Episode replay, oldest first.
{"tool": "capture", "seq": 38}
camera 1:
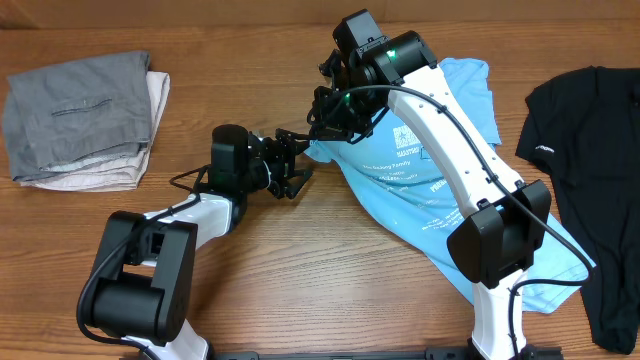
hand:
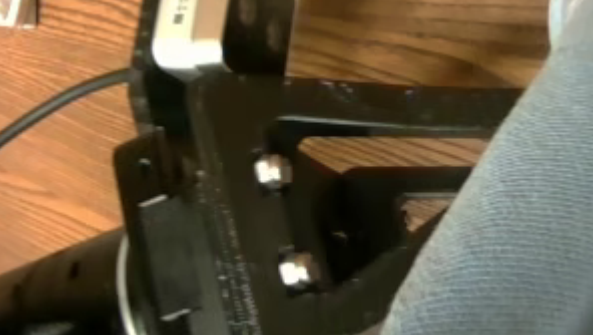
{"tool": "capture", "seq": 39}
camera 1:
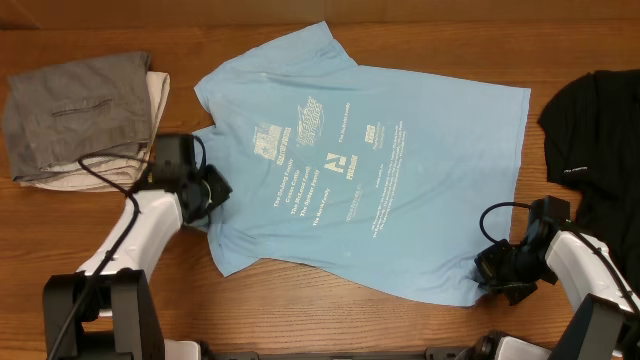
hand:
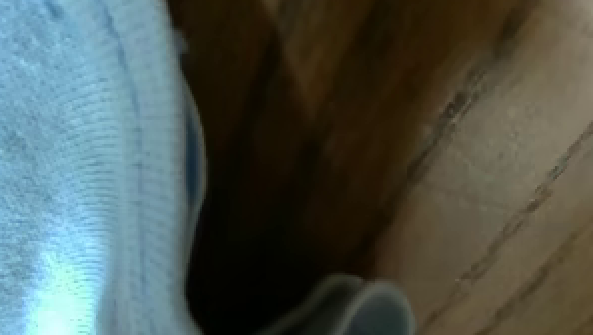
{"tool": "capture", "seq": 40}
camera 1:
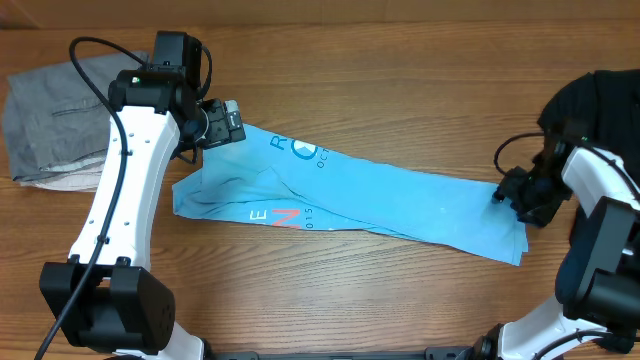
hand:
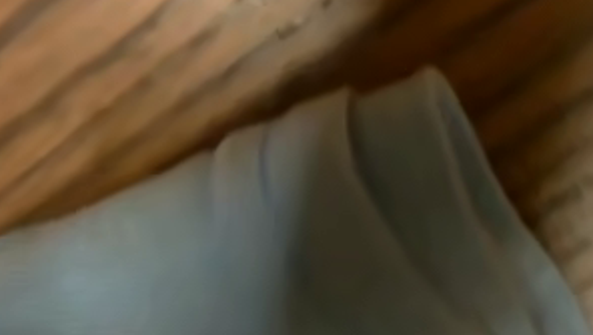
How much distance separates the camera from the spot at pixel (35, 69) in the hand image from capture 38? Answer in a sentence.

From the lens, the spot at pixel (35, 69) in the hand image from capture 38 is about 460 mm away.

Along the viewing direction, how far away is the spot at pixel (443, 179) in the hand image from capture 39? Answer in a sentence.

The depth at the spot at pixel (443, 179) in the hand image from capture 39 is 67 mm.

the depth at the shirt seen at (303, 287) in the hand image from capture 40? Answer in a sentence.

Measured from the camera, the shirt seen at (303, 287) in the hand image from capture 40 is 87 mm away.

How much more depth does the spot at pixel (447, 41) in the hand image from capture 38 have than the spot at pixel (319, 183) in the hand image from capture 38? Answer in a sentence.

The depth of the spot at pixel (447, 41) in the hand image from capture 38 exceeds that of the spot at pixel (319, 183) in the hand image from capture 38 by 55 mm.

